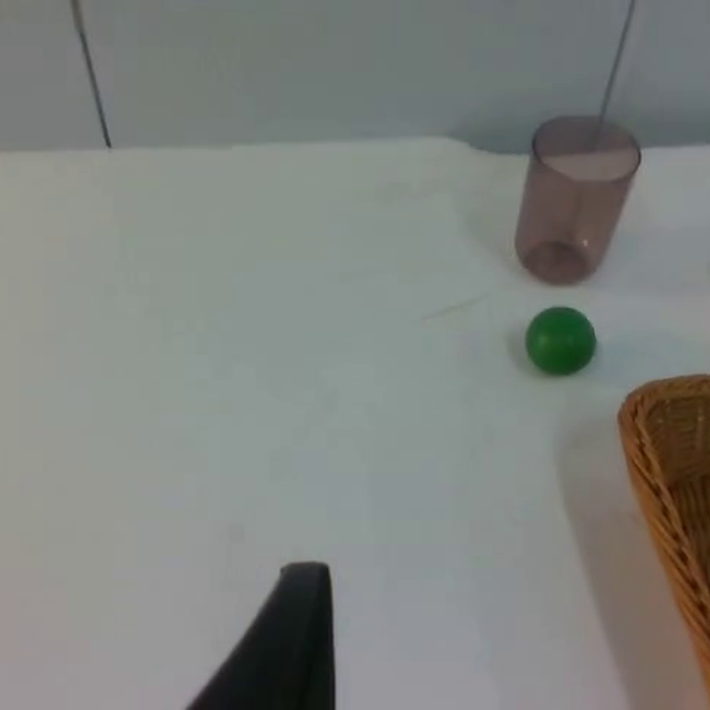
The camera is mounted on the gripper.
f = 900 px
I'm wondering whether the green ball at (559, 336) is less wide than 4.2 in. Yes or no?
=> Yes.
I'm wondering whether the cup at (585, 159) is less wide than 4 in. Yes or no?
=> Yes.
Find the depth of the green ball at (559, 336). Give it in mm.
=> Roughly 589 mm.
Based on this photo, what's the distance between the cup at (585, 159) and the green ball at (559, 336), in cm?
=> The distance is about 14 cm.
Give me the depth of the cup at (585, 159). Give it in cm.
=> 64 cm or so.
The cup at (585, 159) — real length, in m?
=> It measures roughly 0.12 m.
